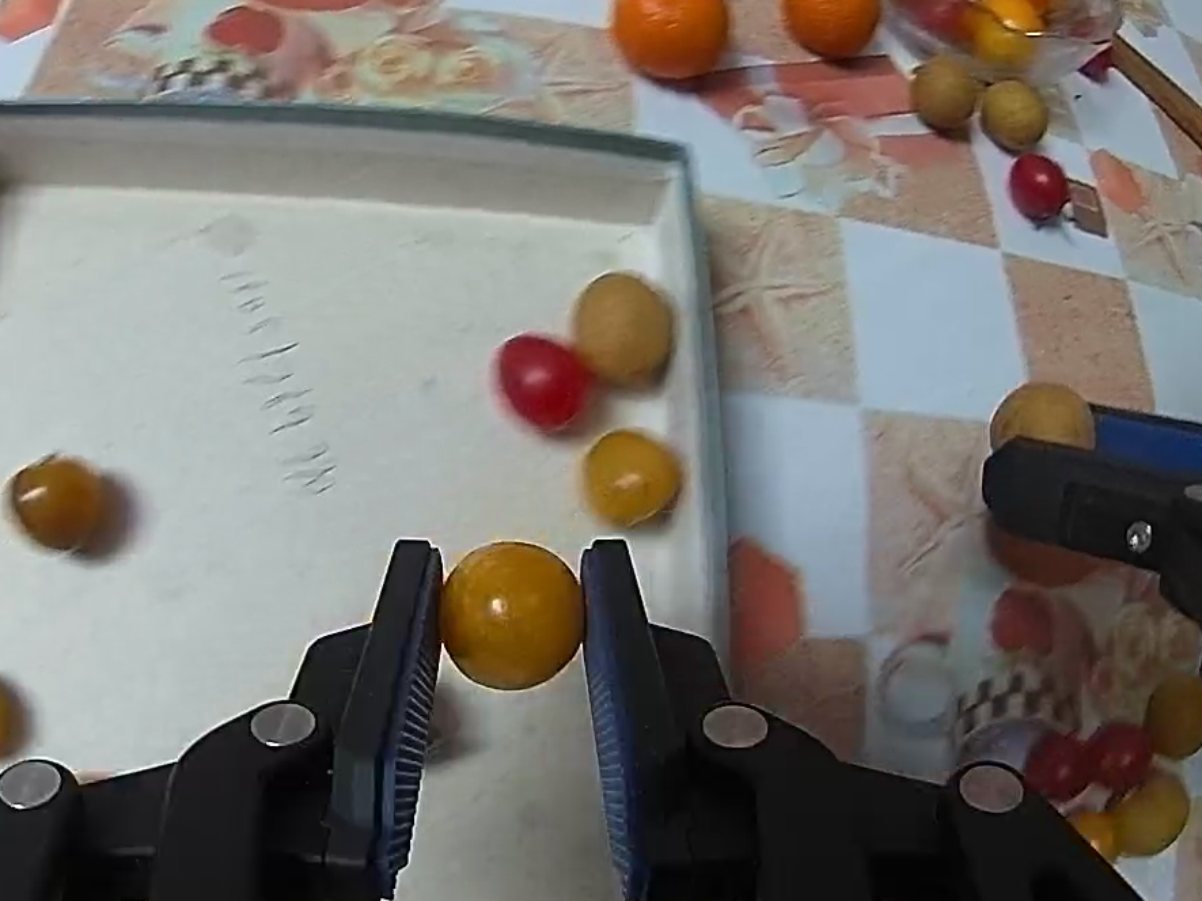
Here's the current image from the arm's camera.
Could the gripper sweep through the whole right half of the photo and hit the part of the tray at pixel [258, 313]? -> No
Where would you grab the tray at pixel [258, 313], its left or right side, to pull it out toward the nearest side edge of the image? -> Left
